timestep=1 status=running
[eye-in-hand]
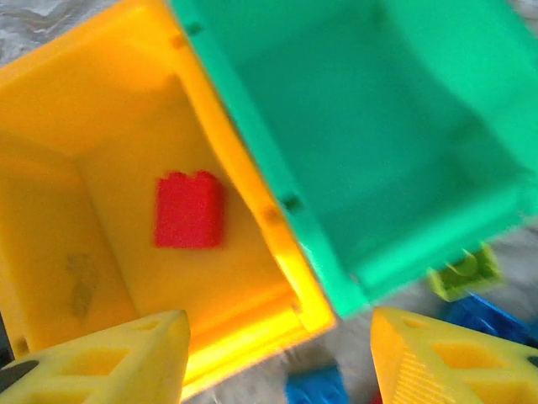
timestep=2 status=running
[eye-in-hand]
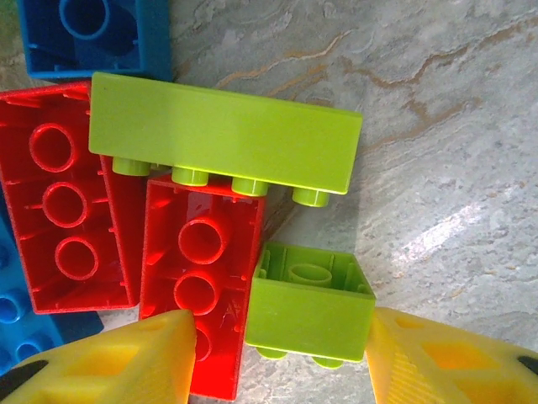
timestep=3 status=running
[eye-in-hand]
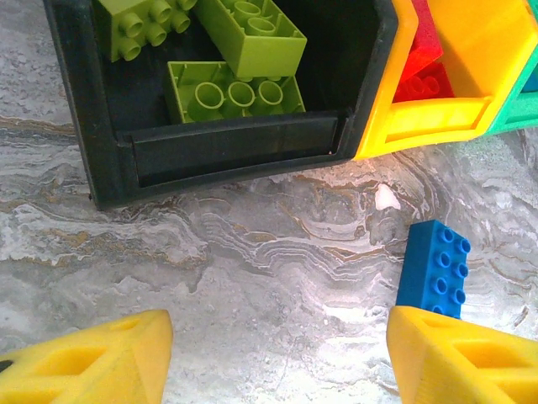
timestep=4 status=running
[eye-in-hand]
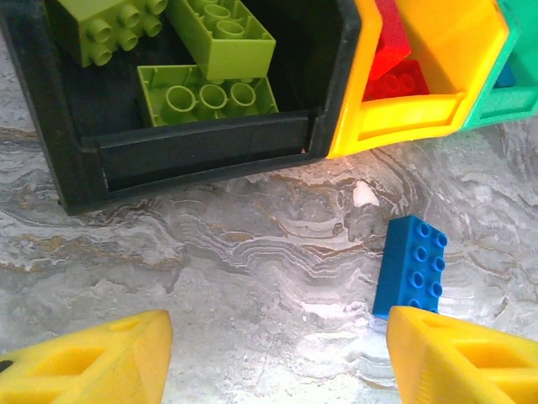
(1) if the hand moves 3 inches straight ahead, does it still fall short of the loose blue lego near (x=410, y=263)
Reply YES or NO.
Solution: YES
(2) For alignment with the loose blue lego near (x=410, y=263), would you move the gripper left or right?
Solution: right
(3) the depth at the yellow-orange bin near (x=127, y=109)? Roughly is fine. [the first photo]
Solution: 8 inches
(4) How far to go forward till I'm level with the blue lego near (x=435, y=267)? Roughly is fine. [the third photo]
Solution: 4 inches
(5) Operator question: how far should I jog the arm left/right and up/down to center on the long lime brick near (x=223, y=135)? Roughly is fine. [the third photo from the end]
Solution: 1 inch left and 2 inches up
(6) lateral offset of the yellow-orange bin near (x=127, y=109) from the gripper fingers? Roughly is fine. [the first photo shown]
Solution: 4 inches left
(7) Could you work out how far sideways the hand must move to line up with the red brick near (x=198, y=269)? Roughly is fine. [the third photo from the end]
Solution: 1 inch left
